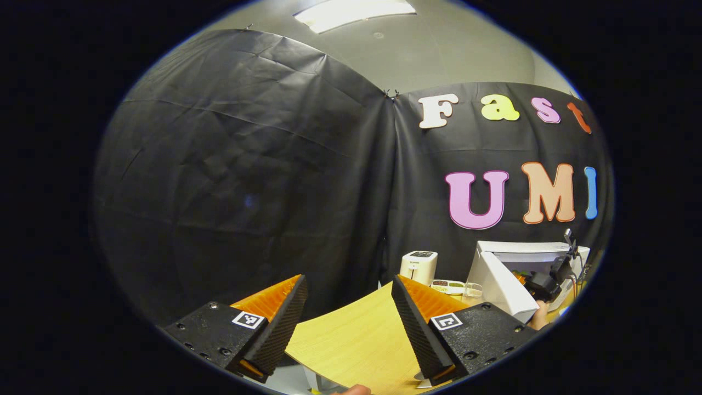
Query: Distance of the spot at (237, 206) relative to the spot at (258, 237), in mm? Answer in a sentence.
Result: Going straight from the spot at (258, 237) to the spot at (237, 206) covers 120 mm.
Query: Of the spot at (397, 83) and the spot at (453, 198), which lies nearer to the camera? Answer in a sentence.
Result: Of the spot at (453, 198) and the spot at (397, 83), the one nearer the lens is the spot at (453, 198).
Query: Estimate the camera's range to the spot at (390, 156). (in mm) Answer in a sentence.
Result: Seen from the camera, the spot at (390, 156) lies at a depth of 952 mm.
Query: distance camera the spot at (339, 127)
(in mm) Tell me briefly.
Result: The spot at (339, 127) is at a depth of 695 mm.
Query: Find the depth of the spot at (355, 152). (in mm) Answer in a sentence.
Result: Along the camera's viewing axis, the spot at (355, 152) is 758 mm out.
Query: Depth reading at the spot at (258, 237), in mm? Answer in a sentence.
Result: The spot at (258, 237) has a depth from the camera of 452 mm.
Query: How far does the spot at (339, 127) sit from the spot at (397, 83), in mm? Answer in a sentence.
Result: The spot at (397, 83) and the spot at (339, 127) are 915 mm apart.
Query: Along the viewing direction, how far away is the spot at (237, 206), in mm? Answer in a sentence.
Result: The distance from the camera to the spot at (237, 206) is 415 mm.
